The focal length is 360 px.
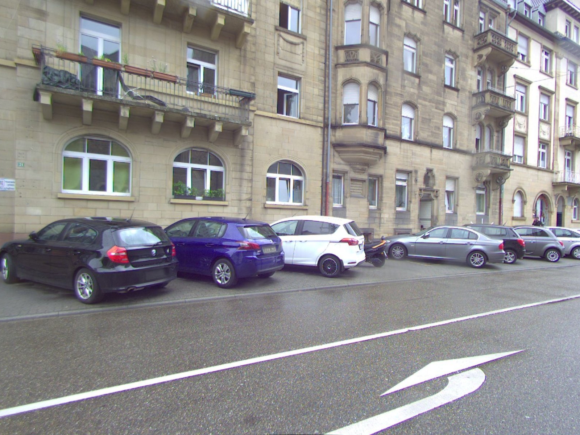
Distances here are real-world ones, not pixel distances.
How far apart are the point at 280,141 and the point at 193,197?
4.66m

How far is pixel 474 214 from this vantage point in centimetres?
2289

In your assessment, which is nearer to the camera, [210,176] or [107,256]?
[107,256]

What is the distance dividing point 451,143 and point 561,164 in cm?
1494

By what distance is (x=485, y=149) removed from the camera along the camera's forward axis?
850 inches

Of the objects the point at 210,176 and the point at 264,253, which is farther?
the point at 210,176

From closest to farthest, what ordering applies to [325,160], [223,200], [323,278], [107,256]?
[107,256] < [323,278] < [223,200] < [325,160]

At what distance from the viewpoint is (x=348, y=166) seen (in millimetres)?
17468

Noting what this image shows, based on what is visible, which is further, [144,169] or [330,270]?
[144,169]

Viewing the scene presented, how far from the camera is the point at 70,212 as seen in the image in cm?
1136

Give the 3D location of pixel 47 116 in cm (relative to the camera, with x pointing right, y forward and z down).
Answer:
(-732, 1103, -291)

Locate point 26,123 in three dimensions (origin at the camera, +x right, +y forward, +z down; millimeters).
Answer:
(-7735, 10745, -2651)

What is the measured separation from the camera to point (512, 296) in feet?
24.1

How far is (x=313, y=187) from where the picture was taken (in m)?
16.5

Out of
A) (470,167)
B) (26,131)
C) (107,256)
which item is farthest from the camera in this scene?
(470,167)

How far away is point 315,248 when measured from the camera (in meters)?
9.68

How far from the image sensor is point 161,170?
1270 cm

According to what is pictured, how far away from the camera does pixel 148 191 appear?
12479 mm

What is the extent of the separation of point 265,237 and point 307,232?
6.30ft

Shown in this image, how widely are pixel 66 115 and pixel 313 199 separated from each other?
32.1ft

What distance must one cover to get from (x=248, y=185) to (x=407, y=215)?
9861 mm

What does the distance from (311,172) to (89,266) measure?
1150cm

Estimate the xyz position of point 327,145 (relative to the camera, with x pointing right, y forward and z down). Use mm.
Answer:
(1792, 16766, -3238)
